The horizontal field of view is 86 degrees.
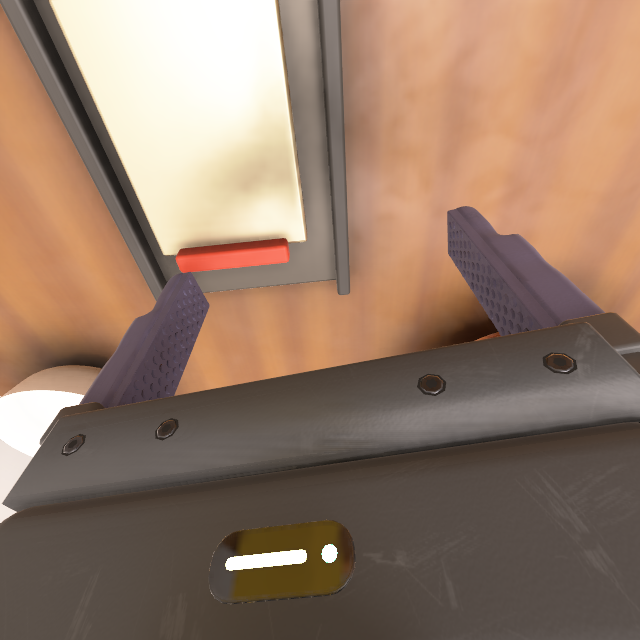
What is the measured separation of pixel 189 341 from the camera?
13.8cm

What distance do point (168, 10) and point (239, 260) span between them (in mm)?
93

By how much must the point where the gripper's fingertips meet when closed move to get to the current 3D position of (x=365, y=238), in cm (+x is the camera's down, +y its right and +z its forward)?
(-2.4, 2.9, 5.7)

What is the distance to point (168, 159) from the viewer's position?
14.7cm

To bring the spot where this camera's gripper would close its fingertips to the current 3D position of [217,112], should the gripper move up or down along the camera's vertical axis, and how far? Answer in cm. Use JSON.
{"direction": "up", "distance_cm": 5.7}

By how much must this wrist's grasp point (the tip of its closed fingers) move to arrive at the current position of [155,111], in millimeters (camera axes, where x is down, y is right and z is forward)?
(-57, -64, -16)

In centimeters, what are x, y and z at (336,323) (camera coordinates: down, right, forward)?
(0.3, 1.2, 25.3)

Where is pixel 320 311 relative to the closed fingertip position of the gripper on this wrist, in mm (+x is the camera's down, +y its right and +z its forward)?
(19, 1, 94)

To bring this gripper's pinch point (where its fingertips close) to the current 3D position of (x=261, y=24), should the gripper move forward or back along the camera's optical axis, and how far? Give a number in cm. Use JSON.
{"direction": "back", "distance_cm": 3.1}

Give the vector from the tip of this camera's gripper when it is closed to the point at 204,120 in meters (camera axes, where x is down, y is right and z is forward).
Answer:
(-0.055, -0.045, -0.013)

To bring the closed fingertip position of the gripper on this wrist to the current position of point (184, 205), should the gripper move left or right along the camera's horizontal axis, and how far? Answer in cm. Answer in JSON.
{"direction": "left", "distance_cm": 6.3}

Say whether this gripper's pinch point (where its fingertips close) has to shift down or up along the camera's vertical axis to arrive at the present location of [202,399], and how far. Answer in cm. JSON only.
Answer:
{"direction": "down", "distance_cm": 4.2}

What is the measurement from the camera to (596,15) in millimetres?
143

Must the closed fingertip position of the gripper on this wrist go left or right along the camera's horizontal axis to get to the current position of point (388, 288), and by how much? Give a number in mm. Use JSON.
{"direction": "right", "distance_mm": 48}

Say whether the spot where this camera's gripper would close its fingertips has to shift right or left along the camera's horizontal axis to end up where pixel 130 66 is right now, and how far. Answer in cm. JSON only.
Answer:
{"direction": "left", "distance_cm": 6.8}

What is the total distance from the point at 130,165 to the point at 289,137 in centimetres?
7.0

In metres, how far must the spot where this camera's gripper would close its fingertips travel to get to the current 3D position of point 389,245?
0.078

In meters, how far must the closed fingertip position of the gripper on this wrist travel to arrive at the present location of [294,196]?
0.035

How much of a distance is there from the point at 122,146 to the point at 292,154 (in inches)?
2.78

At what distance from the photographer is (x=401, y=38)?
145 mm
